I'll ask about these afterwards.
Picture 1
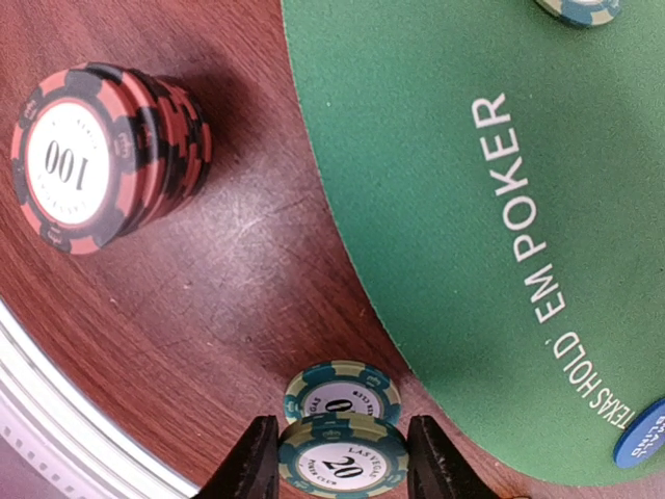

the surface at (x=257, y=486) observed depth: 7.0 centimeters
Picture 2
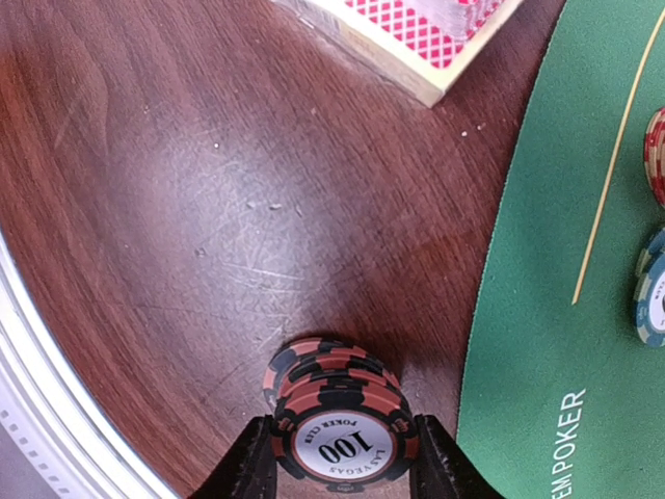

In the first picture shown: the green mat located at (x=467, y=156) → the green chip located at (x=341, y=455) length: 8.6 centimeters
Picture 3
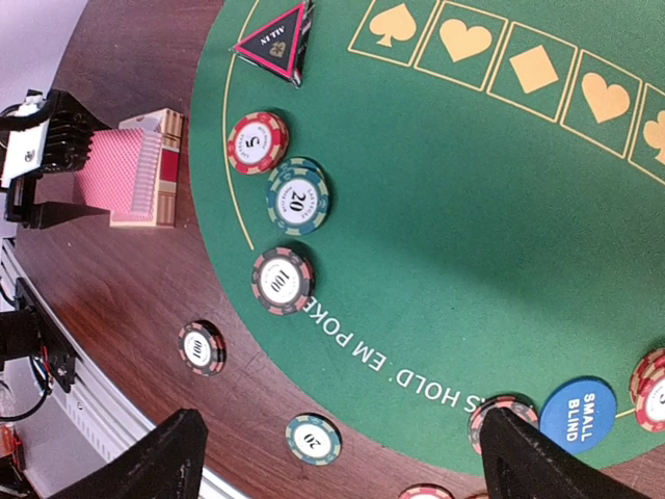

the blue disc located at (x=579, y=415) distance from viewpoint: 15.0 centimeters
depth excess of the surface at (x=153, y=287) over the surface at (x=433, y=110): 7.9 centimeters
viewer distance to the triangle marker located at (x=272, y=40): 20.8 centimeters
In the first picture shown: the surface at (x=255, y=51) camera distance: 8.1 centimeters
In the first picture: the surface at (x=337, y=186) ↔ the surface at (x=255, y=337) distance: 5.3 centimeters
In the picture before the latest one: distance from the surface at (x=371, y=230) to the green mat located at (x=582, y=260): 7.1 centimeters
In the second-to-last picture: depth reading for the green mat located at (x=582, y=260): 9.6 centimeters
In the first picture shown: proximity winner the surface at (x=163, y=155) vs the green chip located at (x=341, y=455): the surface at (x=163, y=155)
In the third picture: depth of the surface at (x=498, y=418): 8.3 centimeters
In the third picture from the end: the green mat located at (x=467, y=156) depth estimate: 8.5 centimeters
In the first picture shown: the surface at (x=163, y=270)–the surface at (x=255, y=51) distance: 6.9 centimeters
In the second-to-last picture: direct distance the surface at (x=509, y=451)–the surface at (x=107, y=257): 17.3 centimeters
